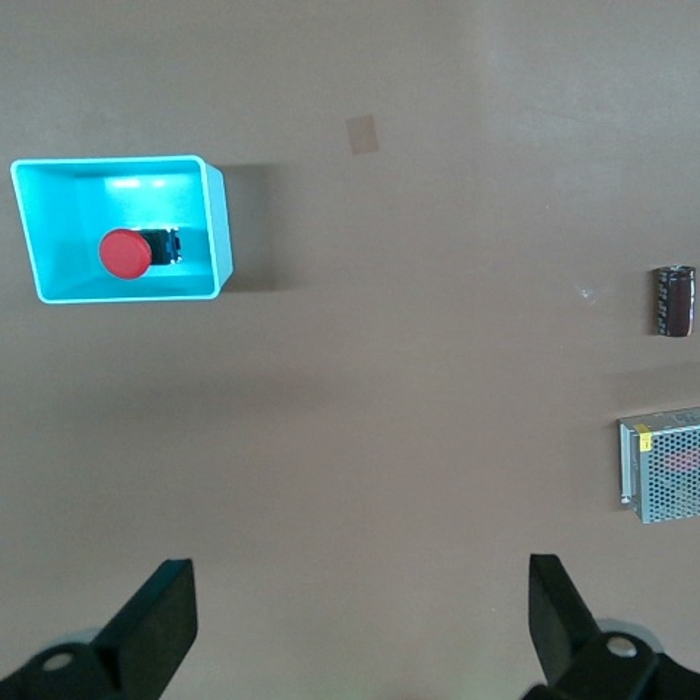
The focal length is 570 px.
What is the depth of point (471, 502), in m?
0.583
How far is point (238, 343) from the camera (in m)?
0.527
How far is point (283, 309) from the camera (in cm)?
51.9
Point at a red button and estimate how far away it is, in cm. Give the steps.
Pixel: (123, 248)
Edge pixels: (99, 254), (150, 254)
Apparent size = 150 - 99 = 51 px
Actual size: about 3.6 cm
Distance from the camera = focal length * actual size / apparent size = 570 * 3.6 / 51 = 40.2 cm
